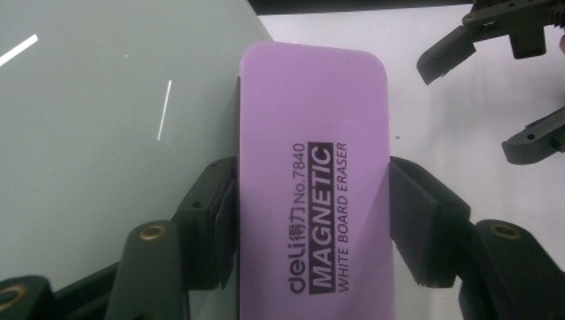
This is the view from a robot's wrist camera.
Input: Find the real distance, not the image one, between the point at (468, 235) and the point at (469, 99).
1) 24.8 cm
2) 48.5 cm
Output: 1) 24.8 cm
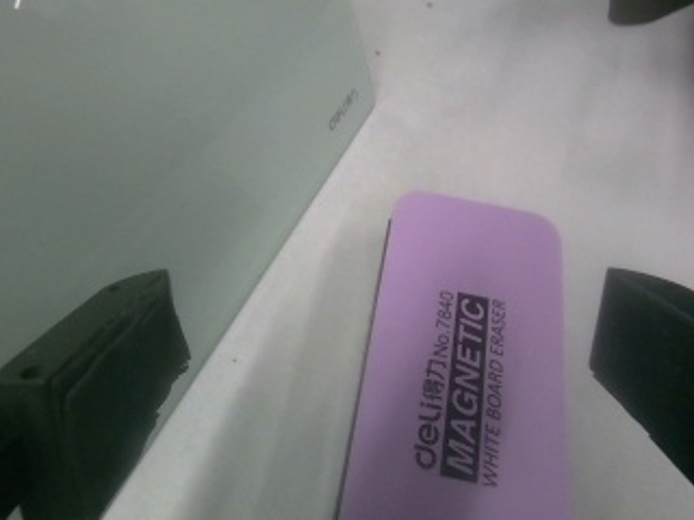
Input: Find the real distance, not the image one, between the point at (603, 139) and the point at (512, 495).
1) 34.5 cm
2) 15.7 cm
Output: 2) 15.7 cm
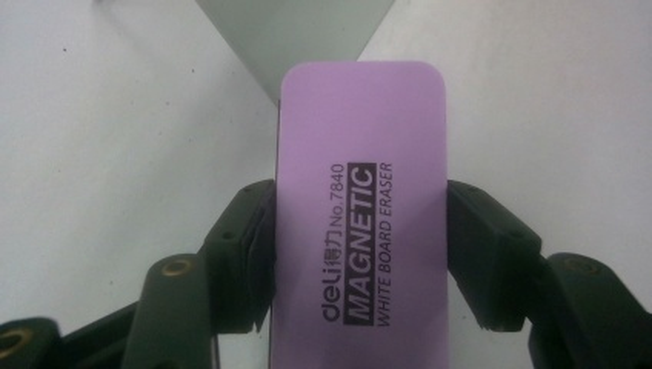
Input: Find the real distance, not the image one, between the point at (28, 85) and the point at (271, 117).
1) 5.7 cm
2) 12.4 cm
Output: 2) 12.4 cm
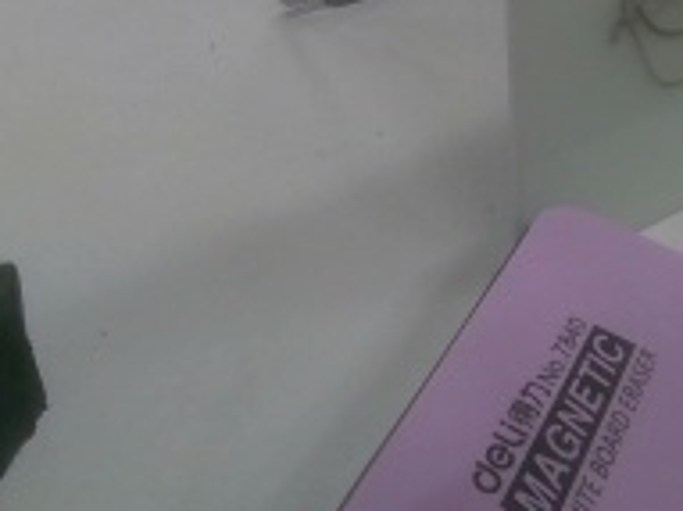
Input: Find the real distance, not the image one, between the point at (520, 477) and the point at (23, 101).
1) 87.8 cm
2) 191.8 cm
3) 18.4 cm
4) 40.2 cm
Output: 3) 18.4 cm
